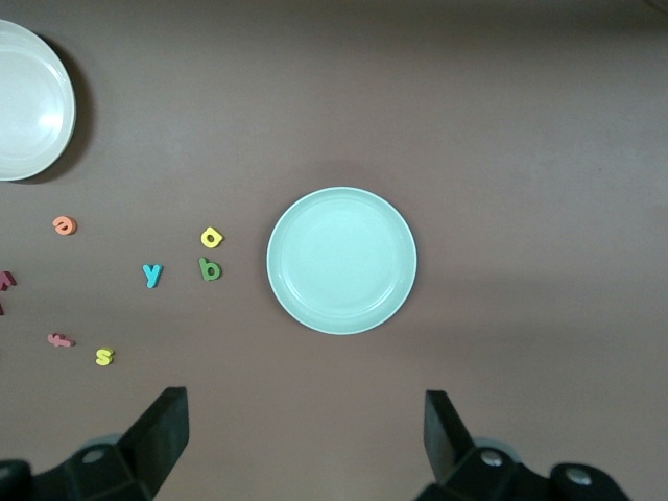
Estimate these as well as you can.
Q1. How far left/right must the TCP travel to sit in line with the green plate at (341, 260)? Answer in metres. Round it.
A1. For the green plate at (341, 260): 0.02 m to the right.

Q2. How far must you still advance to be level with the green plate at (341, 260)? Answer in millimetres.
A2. Approximately 395 mm.

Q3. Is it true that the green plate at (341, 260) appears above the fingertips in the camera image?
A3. Yes.

